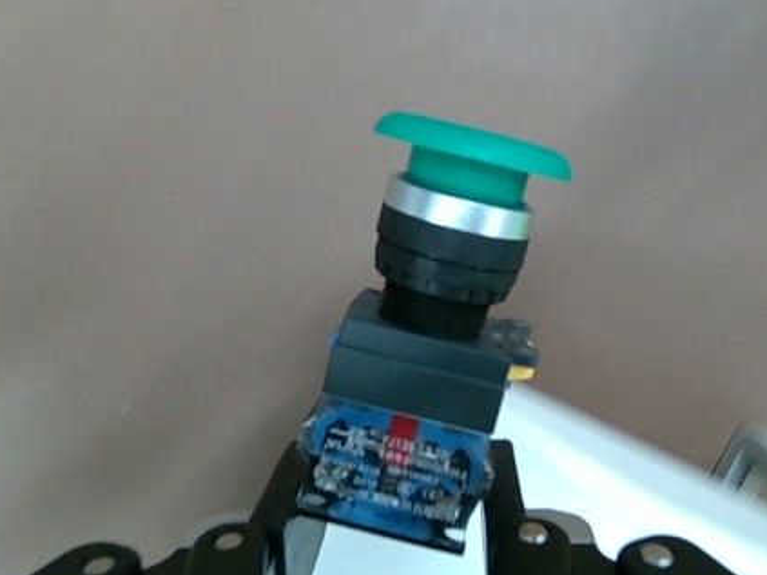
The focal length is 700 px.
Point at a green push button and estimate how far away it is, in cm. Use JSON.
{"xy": [463, 162], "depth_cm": 12.1}
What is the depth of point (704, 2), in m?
0.31
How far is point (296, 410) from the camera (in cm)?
33.6
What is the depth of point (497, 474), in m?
0.14
